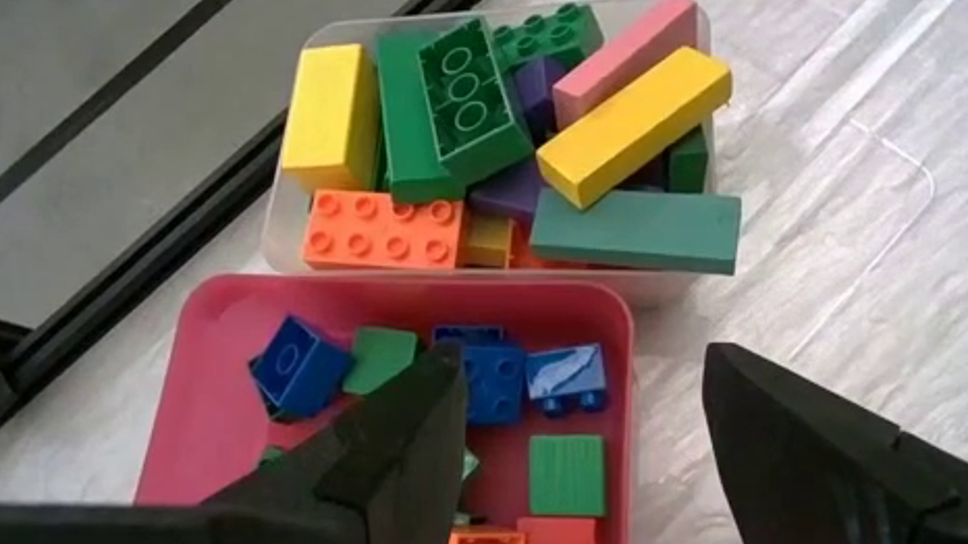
Which would survive longer if the image were gradually cropped from the left: the orange bar at [387, 233] or the pink bar at [624, 55]?
A. the orange bar B. the pink bar
B. the pink bar
If the picture were rotated 270 degrees clockwise, would the orange bar at [387, 233] appear below or above the flat dark green bar at [634, 225]?
A. below B. above
A. below
If pixel rows were numbered from the bottom of the photo upward, which of the pink bar at [624, 55] or the orange bar at [387, 233] would sit on a higher-numbered row?
A. the pink bar B. the orange bar
A. the pink bar
